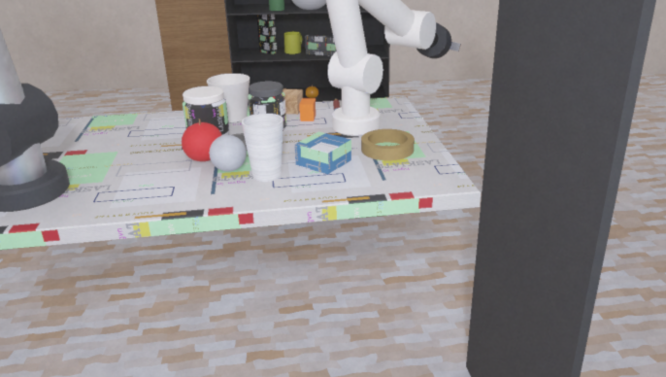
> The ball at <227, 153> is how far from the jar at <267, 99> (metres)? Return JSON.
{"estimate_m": 0.20}
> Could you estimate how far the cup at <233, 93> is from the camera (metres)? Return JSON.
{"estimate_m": 1.24}
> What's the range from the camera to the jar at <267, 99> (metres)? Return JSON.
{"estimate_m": 1.17}
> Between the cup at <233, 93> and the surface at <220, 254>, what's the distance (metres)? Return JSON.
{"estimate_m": 1.35}
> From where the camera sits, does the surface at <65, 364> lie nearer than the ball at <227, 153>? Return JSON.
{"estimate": false}
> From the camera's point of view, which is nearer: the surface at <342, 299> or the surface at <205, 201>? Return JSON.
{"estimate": "surface at <205, 201>"}
